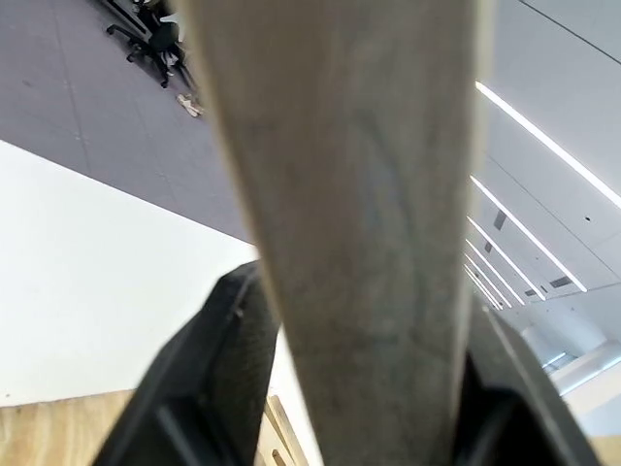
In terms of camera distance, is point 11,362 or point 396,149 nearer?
point 396,149

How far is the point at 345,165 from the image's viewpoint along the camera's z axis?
4.5 centimetres

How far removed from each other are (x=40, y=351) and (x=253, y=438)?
283 millimetres

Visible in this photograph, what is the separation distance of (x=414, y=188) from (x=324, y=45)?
0.079ft

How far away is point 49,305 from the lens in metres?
0.276

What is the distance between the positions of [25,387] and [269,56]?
12.44 inches

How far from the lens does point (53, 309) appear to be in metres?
0.277

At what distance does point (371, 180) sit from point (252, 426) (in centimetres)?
6.6

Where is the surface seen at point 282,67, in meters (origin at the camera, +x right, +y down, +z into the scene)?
(-0.005, -0.025, 0.041)

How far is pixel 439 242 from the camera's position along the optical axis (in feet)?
0.164

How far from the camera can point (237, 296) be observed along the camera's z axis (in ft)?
0.227

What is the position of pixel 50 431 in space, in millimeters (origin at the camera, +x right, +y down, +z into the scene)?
(-203, 137, 217)

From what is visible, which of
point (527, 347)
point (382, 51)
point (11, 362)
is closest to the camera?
point (382, 51)

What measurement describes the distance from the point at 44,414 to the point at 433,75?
1.065 ft

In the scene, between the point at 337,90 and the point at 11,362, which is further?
the point at 11,362

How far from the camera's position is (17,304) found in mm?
253

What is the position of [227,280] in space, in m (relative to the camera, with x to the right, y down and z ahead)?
(-0.024, 0.008, 0.074)

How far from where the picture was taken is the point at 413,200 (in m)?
0.047

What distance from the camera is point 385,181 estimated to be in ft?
0.151

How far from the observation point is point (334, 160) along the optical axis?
1.78 inches

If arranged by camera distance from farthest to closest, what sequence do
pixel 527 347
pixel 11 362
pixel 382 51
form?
1. pixel 11 362
2. pixel 527 347
3. pixel 382 51

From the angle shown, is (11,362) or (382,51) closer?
(382,51)
